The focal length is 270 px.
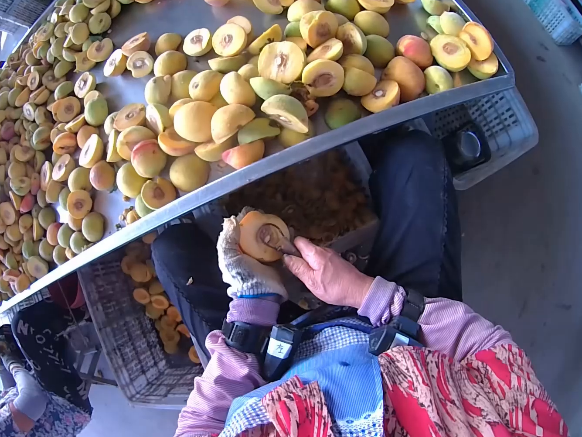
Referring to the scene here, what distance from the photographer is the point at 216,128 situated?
0.324m

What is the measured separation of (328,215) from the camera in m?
0.582

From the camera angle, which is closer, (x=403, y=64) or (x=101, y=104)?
(x=403, y=64)

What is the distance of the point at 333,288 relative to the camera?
0.997 ft

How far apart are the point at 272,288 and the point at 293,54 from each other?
0.310 metres

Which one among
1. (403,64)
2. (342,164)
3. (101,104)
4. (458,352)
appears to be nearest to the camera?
(458,352)

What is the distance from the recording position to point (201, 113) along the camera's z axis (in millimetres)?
337

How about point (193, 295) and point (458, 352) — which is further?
point (193, 295)

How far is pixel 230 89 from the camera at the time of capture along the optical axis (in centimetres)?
32.8

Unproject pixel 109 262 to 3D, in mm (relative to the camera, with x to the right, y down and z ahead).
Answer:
(-594, 142, 726)

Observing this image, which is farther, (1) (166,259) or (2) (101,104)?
(2) (101,104)

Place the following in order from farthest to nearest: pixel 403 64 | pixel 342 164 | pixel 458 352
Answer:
1. pixel 342 164
2. pixel 403 64
3. pixel 458 352

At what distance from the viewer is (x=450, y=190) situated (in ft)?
1.034

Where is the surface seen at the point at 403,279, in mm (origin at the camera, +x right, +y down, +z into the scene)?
(158, 80, 340)

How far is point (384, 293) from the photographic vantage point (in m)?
0.287

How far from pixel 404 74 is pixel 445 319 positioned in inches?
12.60

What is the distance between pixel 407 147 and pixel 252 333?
1.024ft

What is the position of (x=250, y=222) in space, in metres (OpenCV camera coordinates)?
(-0.053, 0.006, 0.354)

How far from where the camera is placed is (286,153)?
334 mm

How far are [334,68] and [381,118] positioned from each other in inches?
3.52

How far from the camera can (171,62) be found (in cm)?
38.4

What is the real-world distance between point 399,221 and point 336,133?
0.467 feet

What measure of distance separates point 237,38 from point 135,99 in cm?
25.5
